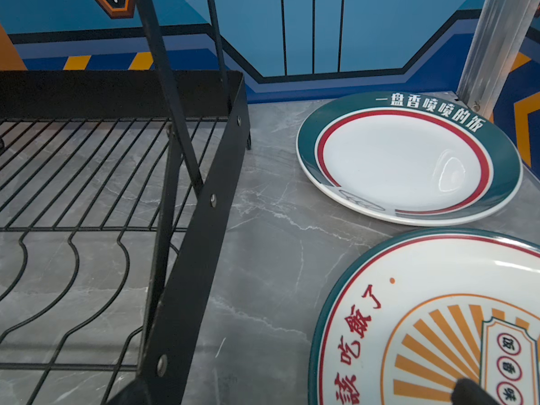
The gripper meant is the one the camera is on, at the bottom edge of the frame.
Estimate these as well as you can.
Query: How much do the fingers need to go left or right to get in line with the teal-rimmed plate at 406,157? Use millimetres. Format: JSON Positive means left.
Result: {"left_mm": -104}
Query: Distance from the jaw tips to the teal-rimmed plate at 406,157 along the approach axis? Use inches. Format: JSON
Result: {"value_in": 9.5}
